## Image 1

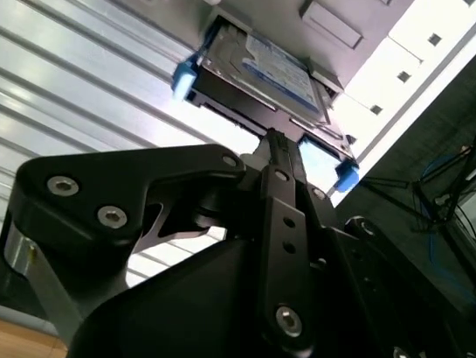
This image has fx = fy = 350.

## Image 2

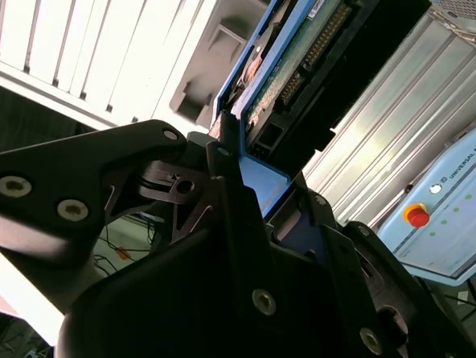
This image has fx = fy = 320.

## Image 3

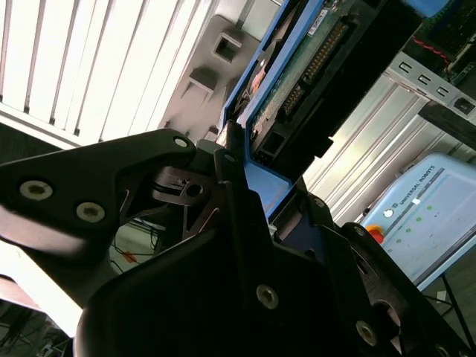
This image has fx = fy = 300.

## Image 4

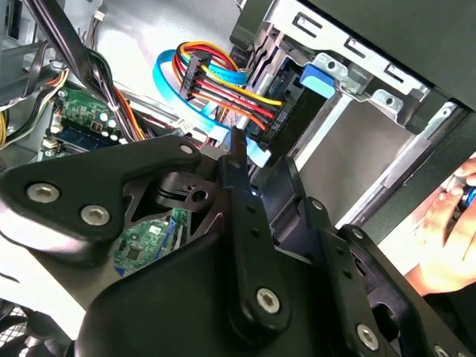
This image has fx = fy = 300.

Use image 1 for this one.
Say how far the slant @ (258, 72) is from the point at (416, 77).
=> 196 mm.
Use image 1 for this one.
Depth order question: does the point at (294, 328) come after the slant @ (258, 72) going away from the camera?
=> No.
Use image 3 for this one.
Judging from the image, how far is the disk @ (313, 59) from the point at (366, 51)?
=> 19 mm.
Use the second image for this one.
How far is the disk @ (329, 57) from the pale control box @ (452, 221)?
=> 533 mm.
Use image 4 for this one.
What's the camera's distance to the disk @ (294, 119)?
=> 158 mm.
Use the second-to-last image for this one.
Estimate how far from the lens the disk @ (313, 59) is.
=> 117 mm.
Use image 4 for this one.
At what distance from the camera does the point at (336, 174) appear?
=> 239 mm.
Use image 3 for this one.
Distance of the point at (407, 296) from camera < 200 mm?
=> Yes.
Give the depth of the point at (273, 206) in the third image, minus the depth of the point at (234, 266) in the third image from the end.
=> 68 mm.
